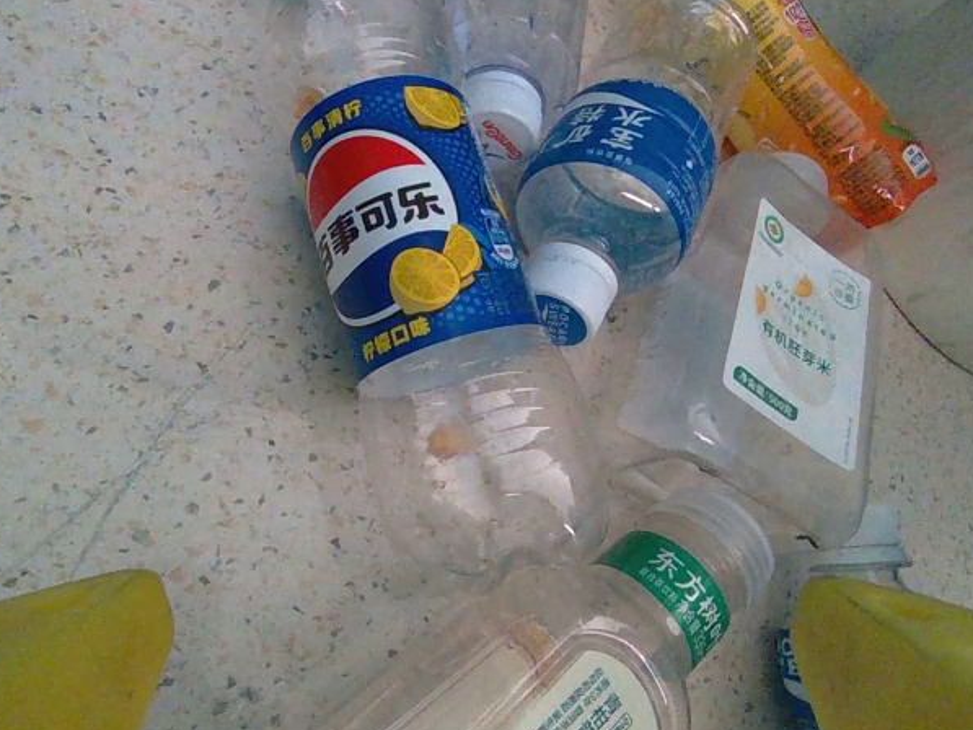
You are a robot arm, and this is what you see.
With one ping from a sonar on the camera, would it pick up the echo off the Pepsi bottle near column 416, row 245 before the one off the orange wrapper near column 830, row 98?
Yes
Using a heat-style depth colormap where near is light and far is dark, would the orange wrapper near column 830, row 98 or the green-banded bottle near column 602, row 668 be the lighter patch? Answer the green-banded bottle near column 602, row 668 or the orange wrapper near column 830, row 98.
The green-banded bottle
From the camera's perspective, is 'to the left of the Pepsi bottle near column 416, row 245' a wrong description of where the green-banded bottle near column 602, row 668 is?
Yes
Zoomed in at the bottom of this image and scrolling up, which of the orange wrapper near column 830, row 98 or the Pepsi bottle near column 416, row 245 comes into view first?
The Pepsi bottle
If you swept your gaze across the photo from one side edge to the other, which edge, left or right, should you start from to reach the orange wrapper near column 830, row 98 as late as possible?
Left
Is pulling the green-banded bottle near column 602, row 668 to the right in the photo a way to move it away from the orange wrapper near column 830, row 98?
No
